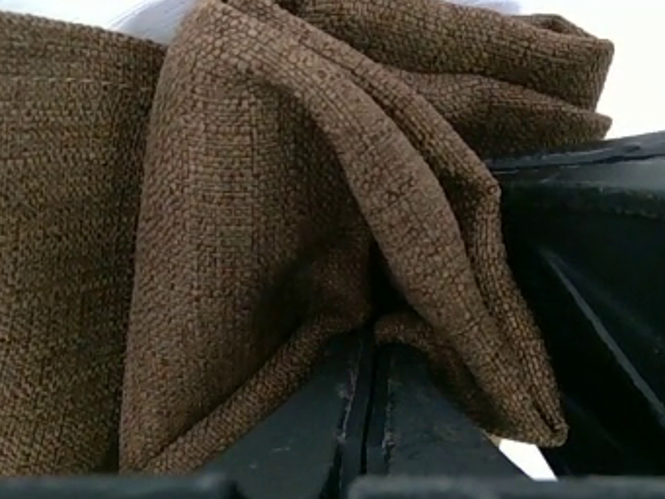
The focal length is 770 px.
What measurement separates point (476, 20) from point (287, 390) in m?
0.065

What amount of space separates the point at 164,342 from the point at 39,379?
19 millimetres

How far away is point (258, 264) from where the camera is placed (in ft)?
0.358

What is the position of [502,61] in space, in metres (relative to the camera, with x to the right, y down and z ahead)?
(0.028, -0.031, 0.124)

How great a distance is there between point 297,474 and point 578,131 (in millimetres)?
84

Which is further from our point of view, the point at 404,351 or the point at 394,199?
the point at 404,351

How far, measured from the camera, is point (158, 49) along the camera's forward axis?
10.9cm

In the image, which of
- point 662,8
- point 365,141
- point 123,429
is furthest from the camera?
point 662,8

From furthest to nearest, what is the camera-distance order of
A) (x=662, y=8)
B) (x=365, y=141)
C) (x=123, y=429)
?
(x=662, y=8) → (x=123, y=429) → (x=365, y=141)

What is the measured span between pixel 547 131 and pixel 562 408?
4.8 centimetres

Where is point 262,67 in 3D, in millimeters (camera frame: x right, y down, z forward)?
(-9, -23, 98)

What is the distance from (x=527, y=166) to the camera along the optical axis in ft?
0.367

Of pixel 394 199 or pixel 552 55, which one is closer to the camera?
pixel 394 199

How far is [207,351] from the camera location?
11.2 centimetres

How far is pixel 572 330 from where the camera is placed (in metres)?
0.105

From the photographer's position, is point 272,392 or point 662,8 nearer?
point 272,392

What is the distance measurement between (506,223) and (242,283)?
0.039 meters

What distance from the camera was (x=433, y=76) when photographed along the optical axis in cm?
12.1

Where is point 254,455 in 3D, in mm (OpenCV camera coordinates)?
(-8, 23, 85)

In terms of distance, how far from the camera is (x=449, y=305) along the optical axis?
0.338 feet

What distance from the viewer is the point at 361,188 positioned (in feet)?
0.330

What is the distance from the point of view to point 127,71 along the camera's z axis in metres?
0.107

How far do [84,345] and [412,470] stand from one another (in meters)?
0.059
